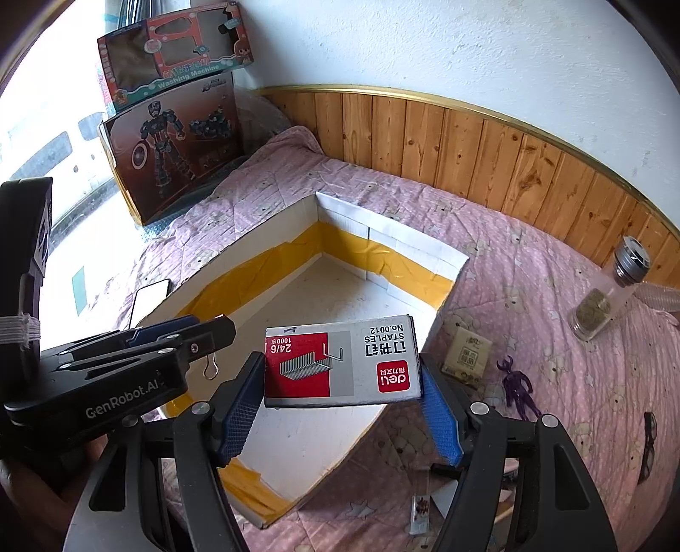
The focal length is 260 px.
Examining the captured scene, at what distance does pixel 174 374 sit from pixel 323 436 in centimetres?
21.7

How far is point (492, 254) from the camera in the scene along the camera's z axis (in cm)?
42.4

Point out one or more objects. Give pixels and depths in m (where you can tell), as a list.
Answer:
- small tan packet (465, 357): 0.277 m
- glass bottle (607, 297)

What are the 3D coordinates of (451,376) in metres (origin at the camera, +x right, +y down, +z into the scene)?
(0.126, 0.100, 0.264)

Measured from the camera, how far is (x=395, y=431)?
0.25 meters

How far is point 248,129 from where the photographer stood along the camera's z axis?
27.89 inches

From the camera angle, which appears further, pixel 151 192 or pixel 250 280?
pixel 151 192

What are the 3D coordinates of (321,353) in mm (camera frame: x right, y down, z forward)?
(-8, 28, 110)

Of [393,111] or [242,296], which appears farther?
[393,111]

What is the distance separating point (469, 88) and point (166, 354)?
0.62 metres

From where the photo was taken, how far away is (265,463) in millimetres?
227

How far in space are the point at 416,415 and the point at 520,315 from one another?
23.3cm

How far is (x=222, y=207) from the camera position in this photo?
0.56 m

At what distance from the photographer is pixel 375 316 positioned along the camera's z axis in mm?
348

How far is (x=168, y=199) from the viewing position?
600mm

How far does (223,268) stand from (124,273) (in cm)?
37.9

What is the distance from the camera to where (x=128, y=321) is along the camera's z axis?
0.35 m

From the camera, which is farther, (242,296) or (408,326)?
(242,296)
